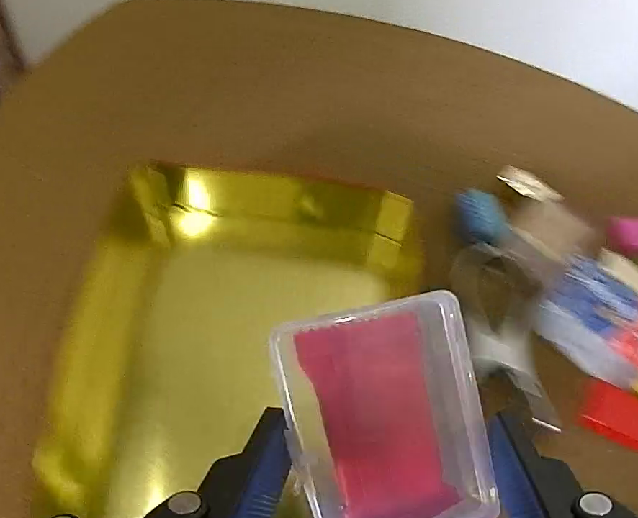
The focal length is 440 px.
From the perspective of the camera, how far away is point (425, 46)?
0.434m

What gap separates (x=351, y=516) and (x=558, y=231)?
247 millimetres

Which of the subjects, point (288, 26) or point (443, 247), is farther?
point (288, 26)

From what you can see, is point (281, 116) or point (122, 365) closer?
point (122, 365)

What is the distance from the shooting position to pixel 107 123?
35.0 cm

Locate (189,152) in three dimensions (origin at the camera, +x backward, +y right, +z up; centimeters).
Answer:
(-32.9, -10.2, 8.3)

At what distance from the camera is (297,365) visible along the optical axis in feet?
0.345

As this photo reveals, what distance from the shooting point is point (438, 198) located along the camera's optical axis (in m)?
0.315

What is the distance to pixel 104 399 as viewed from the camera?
0.228m

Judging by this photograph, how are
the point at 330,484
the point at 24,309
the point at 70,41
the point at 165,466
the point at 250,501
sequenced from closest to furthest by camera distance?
the point at 250,501, the point at 330,484, the point at 165,466, the point at 24,309, the point at 70,41

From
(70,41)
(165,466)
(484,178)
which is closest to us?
(165,466)

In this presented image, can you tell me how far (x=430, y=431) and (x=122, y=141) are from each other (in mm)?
334

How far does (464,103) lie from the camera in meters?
0.380

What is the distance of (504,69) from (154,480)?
48.8 cm

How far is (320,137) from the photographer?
343mm

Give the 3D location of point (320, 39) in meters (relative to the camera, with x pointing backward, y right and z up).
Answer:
(-0.428, -0.005, 0.231)

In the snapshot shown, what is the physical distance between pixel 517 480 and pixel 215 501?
64 millimetres

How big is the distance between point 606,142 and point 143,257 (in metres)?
0.433

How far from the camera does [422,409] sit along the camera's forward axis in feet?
0.351

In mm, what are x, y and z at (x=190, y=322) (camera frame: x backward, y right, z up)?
(-257, -78, -37)

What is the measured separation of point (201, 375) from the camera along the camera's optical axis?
240 millimetres

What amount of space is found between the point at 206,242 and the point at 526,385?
222 millimetres

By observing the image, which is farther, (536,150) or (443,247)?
(536,150)
